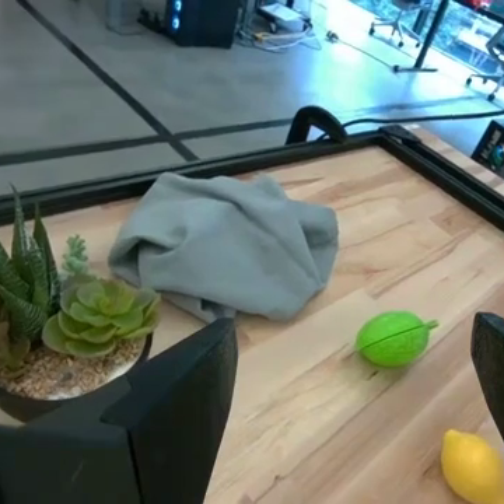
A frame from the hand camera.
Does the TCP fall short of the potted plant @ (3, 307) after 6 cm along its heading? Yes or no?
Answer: Yes.
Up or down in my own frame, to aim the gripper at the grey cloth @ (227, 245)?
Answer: Down.
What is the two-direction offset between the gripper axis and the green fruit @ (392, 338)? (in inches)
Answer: 2.4 in to the right, 5.9 in down.
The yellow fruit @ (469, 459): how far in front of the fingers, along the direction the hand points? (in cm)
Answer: Approx. 16.5 cm.
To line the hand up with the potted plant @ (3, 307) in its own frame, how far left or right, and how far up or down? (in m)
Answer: 0.176 m to the left, 0.053 m down.
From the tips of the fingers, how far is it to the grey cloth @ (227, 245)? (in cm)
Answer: Approx. 30.3 cm.
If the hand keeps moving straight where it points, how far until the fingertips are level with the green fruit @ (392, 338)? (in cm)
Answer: Approx. 25.6 cm.
